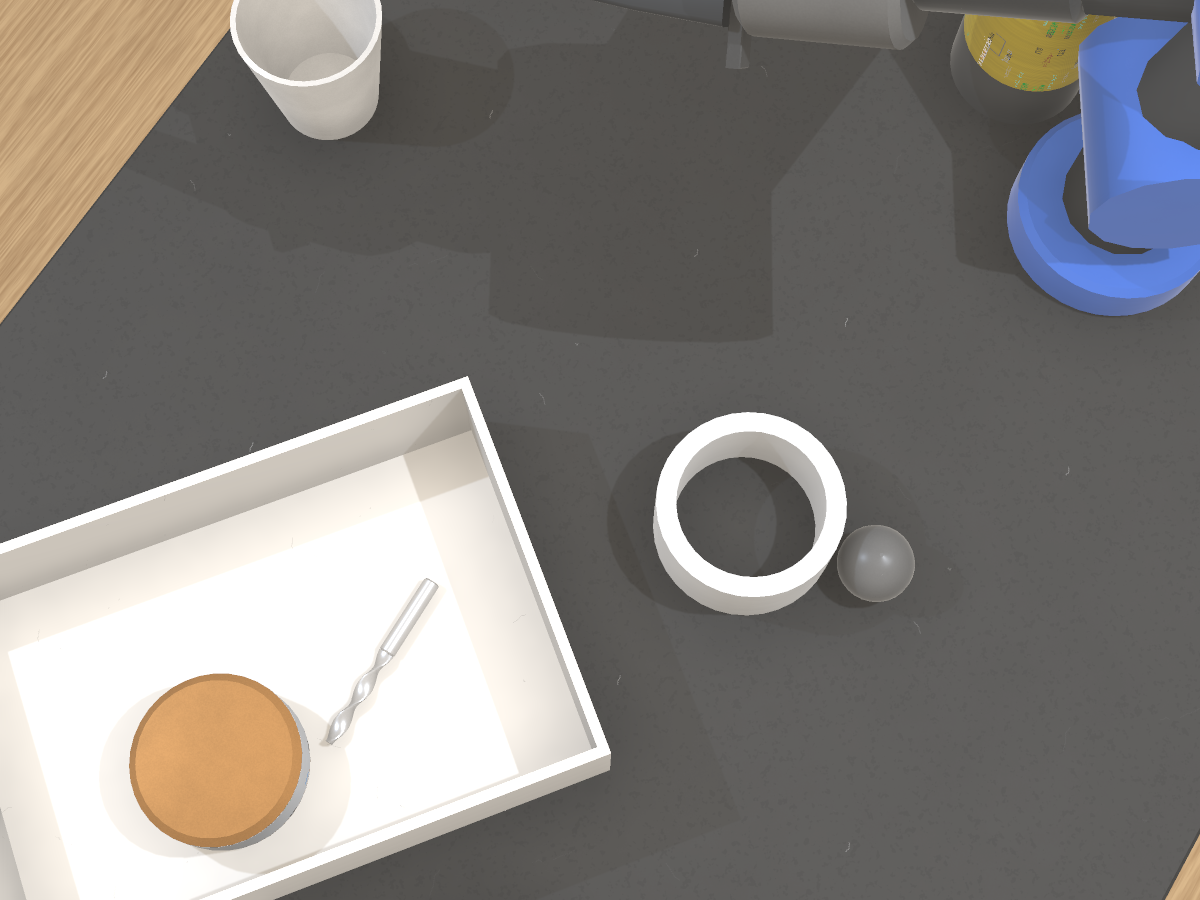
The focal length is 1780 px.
**Depth to the can at 219,762, please. [centimetres] Just the number.**
87.1

**How far is the surface at 273,151 located from the can at 219,762 (centimetres)? Just the number.**
34.8

**Next, the distance between the ball at 875,563 and the cup at 311,55. [centimetres] Just the number.**
43.1

